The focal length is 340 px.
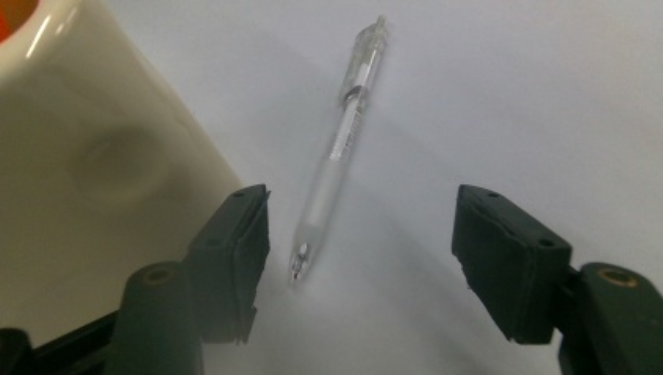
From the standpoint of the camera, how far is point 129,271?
0.079m

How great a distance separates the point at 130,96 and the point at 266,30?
6.20 inches

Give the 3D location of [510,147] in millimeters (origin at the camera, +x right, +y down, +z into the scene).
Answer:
(81, -18, 152)

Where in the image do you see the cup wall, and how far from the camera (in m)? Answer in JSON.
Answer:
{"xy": [94, 157], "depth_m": 0.066}

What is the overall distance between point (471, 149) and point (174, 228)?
127mm

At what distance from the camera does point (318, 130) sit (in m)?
0.169

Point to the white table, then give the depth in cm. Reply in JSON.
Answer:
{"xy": [530, 94], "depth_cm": 16.2}

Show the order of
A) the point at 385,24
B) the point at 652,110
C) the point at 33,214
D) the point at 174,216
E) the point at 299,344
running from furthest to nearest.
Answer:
the point at 385,24 → the point at 652,110 → the point at 299,344 → the point at 174,216 → the point at 33,214

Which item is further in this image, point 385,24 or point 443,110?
point 385,24

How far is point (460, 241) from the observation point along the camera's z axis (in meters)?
0.095

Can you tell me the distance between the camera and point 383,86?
17.5 centimetres

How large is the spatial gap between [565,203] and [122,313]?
6.13 inches

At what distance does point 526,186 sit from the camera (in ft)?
0.471

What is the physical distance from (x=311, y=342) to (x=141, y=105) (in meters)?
0.101

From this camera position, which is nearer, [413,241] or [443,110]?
[413,241]

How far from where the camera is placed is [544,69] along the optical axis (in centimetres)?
16.7

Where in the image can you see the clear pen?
[336, 153]

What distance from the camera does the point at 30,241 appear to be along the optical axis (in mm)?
67

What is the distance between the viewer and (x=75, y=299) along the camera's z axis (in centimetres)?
7.9

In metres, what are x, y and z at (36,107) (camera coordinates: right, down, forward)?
(-0.048, -0.013, 0.055)
